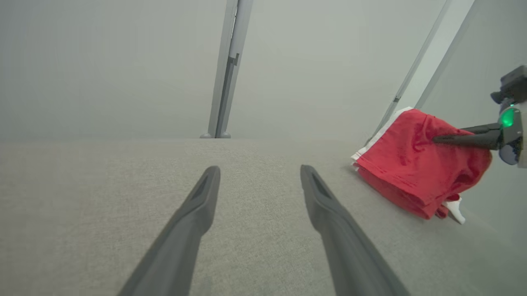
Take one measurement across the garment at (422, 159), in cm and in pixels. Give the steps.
Physical size ≈ 16.0 cm
Opposite edges: (401, 207), (440, 119)
Size in the image = √((440 - 401)² + (207 - 119)²) = 96 px
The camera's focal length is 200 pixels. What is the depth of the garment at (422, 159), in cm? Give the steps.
Depth = focal length · physical size / size in the image = 200 · 16.0 / 96 = 33.3 cm
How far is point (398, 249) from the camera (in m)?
0.24
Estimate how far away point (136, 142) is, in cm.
30.8
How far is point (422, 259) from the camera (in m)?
0.24
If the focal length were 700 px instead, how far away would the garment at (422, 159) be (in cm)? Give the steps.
Depth = focal length · physical size / size in the image = 700 · 16.0 / 96 = 116.7 cm
